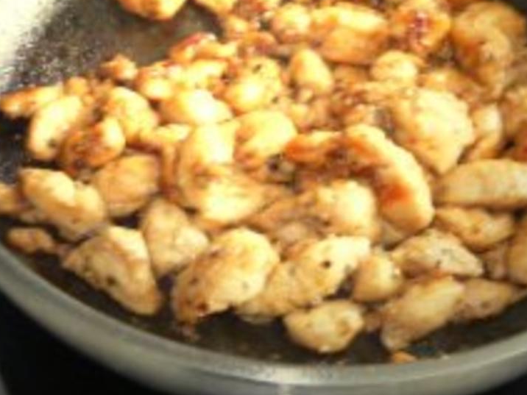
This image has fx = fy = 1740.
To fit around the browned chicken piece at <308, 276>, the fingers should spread 1.8 centimeters.
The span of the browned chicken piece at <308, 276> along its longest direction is 4.4 centimeters.
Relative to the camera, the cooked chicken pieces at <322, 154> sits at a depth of 56.6 centimeters.
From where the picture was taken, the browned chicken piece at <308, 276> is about 53.3 centimeters away.
